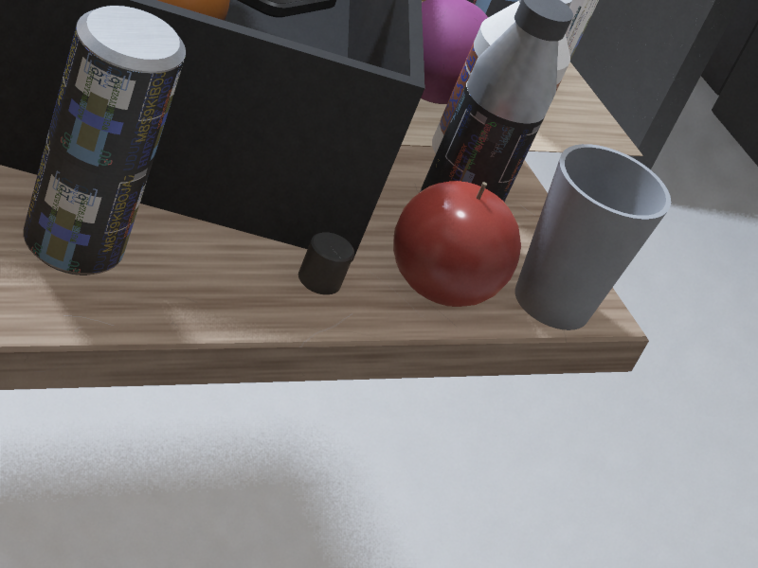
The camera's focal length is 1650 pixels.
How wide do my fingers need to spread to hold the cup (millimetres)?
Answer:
57 mm
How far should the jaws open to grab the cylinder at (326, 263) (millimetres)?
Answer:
24 mm
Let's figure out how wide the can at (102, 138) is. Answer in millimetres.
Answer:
52 mm
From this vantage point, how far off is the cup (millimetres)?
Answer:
901 mm
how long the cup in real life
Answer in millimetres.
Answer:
106 mm
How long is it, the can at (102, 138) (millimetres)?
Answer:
139 mm
